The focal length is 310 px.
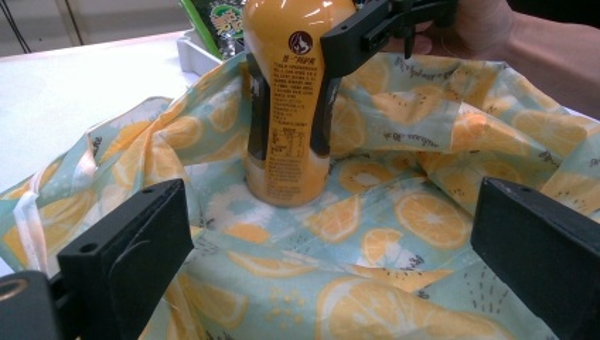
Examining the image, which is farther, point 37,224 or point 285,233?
point 285,233

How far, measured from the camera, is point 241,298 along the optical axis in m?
0.100

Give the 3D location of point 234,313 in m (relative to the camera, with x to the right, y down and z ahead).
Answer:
(-0.022, 0.047, 0.101)

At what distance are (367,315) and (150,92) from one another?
309 millimetres

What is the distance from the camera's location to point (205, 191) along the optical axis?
217mm

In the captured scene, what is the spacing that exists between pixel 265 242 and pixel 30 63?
1.133 feet

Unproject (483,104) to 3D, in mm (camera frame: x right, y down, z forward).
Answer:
(118, -42, 196)

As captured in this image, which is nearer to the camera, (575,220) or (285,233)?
(575,220)

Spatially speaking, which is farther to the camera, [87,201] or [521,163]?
[521,163]

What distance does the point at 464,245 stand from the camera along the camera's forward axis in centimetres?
20.2

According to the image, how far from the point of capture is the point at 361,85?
0.687 ft

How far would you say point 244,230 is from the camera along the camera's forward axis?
0.199 metres

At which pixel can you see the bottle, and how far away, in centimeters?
[289,106], 17.2 centimeters

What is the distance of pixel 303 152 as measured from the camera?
0.628 ft

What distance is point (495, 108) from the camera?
189mm

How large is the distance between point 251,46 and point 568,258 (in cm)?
15.1

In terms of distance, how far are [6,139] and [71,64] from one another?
0.135 meters

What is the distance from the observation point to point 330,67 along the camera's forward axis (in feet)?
0.517
